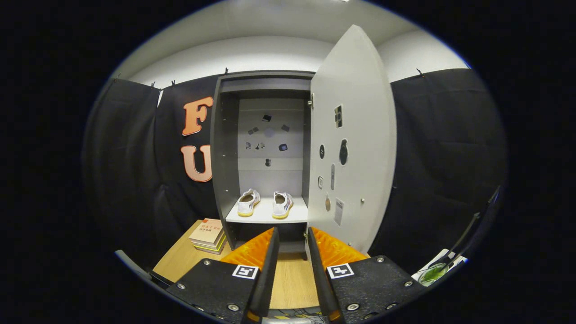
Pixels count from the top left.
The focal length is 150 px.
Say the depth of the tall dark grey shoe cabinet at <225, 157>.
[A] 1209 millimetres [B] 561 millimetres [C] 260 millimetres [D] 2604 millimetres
[B] 561 millimetres
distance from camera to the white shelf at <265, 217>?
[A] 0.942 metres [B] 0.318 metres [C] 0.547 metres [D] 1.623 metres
[C] 0.547 metres
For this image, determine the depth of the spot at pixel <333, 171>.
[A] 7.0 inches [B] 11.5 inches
[B] 11.5 inches
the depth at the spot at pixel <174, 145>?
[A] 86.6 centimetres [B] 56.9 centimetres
[A] 86.6 centimetres
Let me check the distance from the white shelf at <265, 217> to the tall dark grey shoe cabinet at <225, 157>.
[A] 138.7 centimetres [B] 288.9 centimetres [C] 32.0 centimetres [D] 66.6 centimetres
[C] 32.0 centimetres
